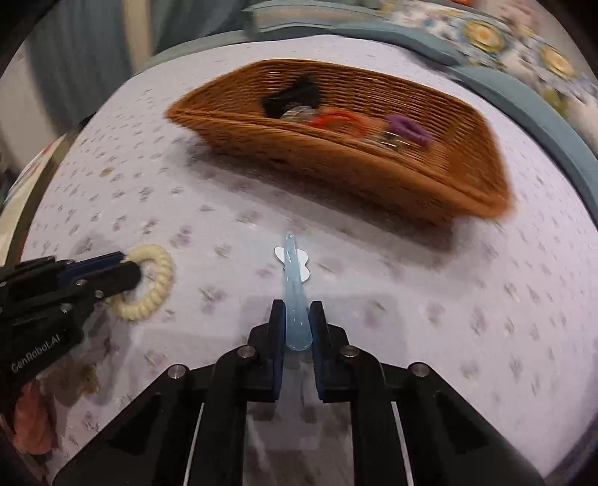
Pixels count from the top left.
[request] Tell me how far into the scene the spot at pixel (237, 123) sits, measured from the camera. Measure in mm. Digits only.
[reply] 128
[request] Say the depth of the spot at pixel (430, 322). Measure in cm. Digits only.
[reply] 11.3
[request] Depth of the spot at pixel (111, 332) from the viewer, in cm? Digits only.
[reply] 10.5
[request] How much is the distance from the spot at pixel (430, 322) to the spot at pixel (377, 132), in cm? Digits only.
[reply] 18.4
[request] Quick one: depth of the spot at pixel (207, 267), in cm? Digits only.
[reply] 13.5
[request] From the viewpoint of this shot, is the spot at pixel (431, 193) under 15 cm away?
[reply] Yes.
